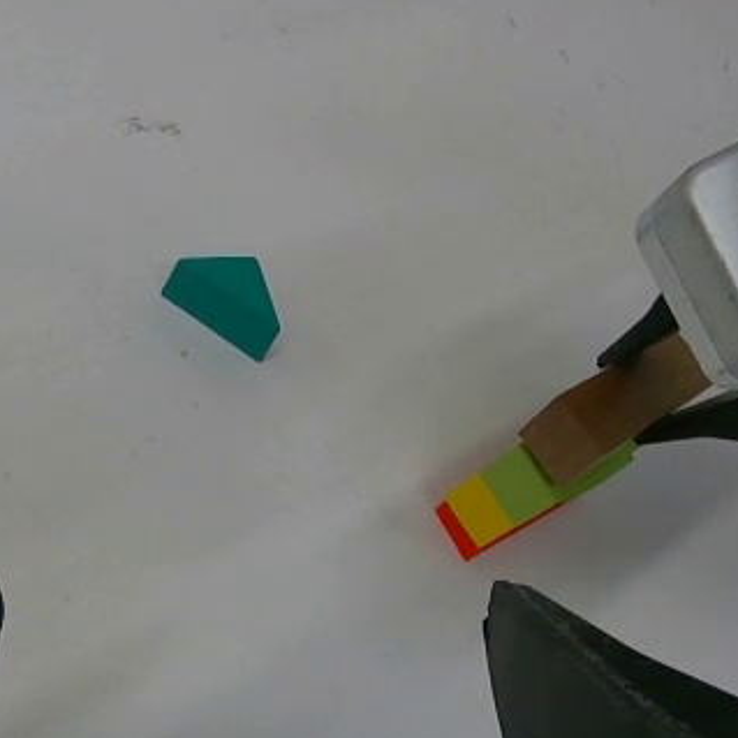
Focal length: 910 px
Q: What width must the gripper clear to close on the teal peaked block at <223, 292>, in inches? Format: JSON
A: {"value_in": 1.7}
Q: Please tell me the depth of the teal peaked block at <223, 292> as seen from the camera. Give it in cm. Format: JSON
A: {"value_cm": 34.7}
